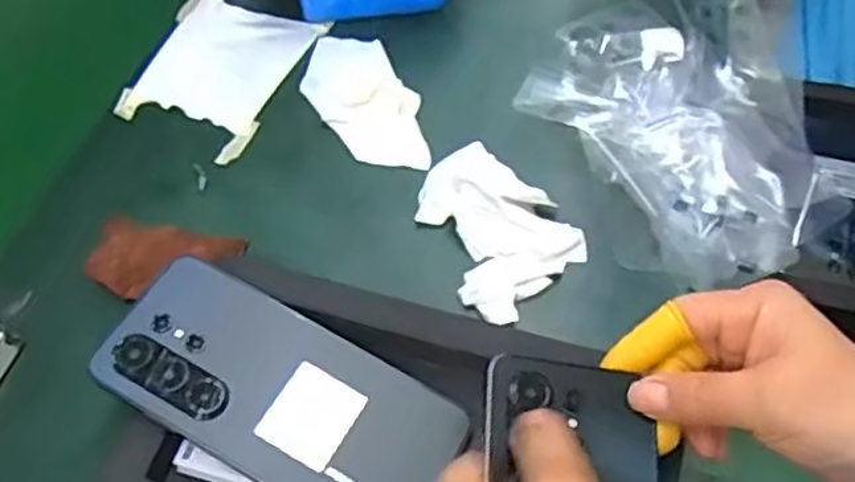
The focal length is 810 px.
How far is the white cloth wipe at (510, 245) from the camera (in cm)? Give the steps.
Edges: (435, 164), (543, 290)
True size: about 9.3 cm
Size in the image = sqrt((543 - 435)^2 + (290 - 164)^2) = 166 px
Depth = focal length * true size / size in the image = 810 * 9.3 / 166 = 45.4 cm
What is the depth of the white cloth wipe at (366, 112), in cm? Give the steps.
Edges: (322, 37), (423, 170)
True size: about 10.7 cm
Size in the image = sqrt((423 - 322)^2 + (170 - 37)^2) = 167 px
Depth = focal length * true size / size in the image = 810 * 10.7 / 167 = 51.9 cm
